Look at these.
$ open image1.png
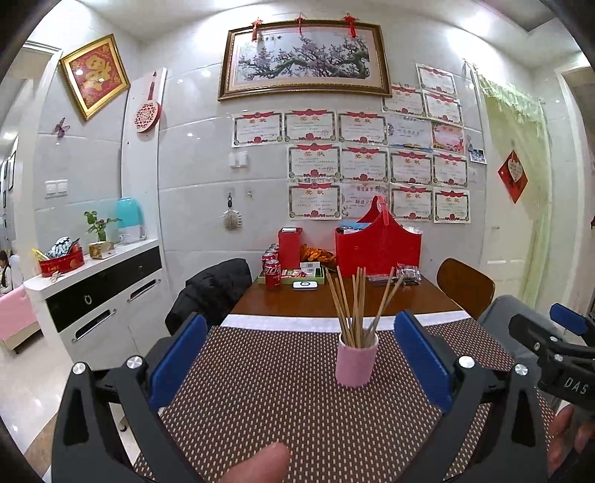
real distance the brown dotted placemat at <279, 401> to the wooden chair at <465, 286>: 95 centimetres
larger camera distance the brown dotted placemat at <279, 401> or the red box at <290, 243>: The red box
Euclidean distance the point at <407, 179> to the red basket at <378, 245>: 45 centimetres
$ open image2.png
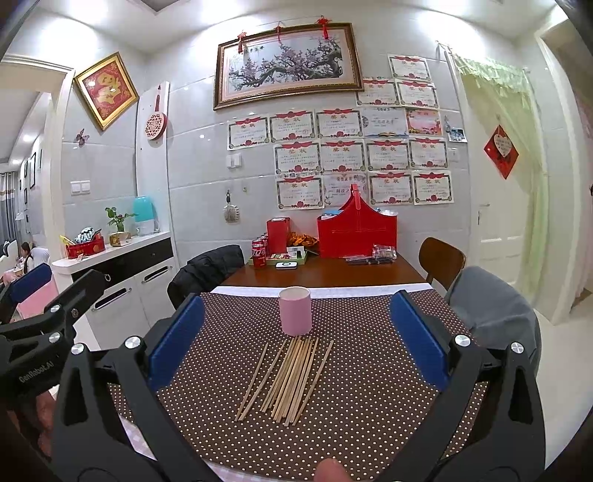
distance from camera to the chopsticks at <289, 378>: 39 centimetres
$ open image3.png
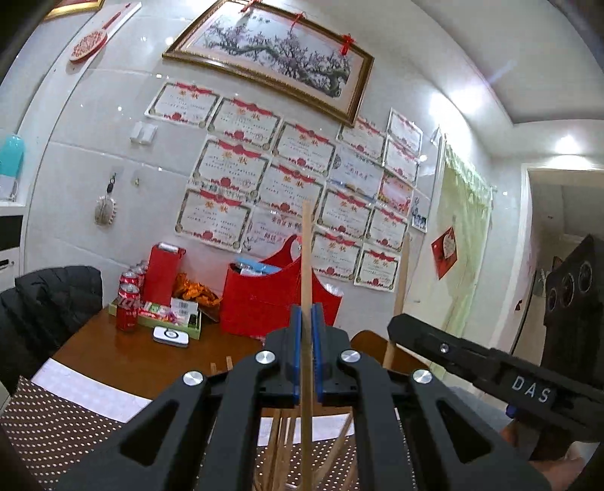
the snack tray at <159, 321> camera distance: 53 centimetres
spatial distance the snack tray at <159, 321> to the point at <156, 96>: 86 centimetres
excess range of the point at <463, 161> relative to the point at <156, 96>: 71 centimetres
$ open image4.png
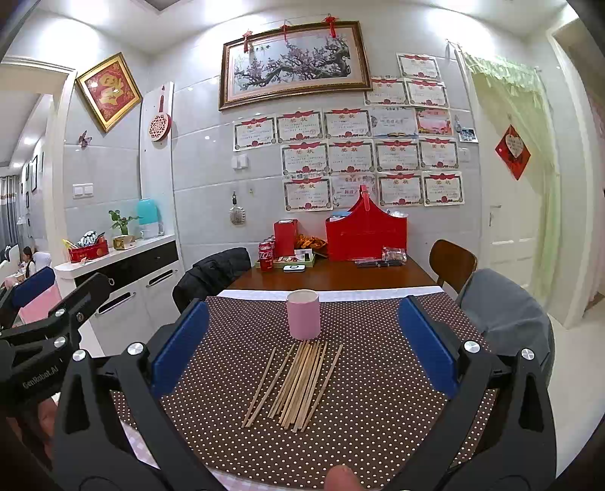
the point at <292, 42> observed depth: 115 centimetres
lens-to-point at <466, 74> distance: 100 centimetres
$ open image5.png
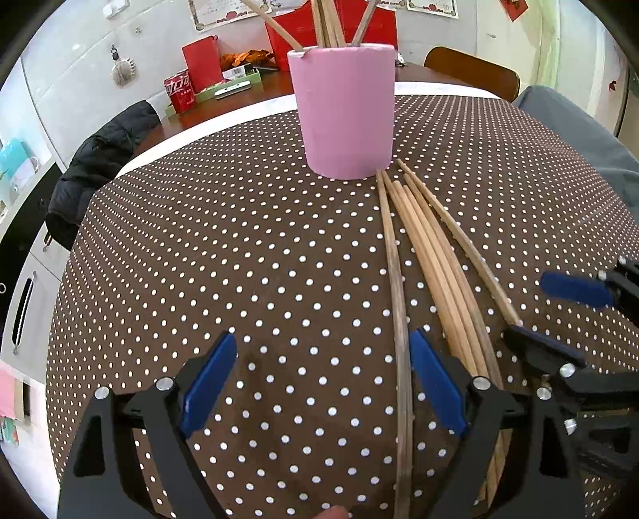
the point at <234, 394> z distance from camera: 11 centimetres
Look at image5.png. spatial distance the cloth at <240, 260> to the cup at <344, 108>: 13 centimetres
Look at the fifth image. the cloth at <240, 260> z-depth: 16 centimetres
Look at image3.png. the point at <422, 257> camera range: 129 centimetres
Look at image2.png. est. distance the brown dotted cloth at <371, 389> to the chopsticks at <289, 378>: 16 centimetres
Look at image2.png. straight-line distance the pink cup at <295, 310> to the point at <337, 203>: 89 centimetres
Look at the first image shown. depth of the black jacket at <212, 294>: 79 centimetres
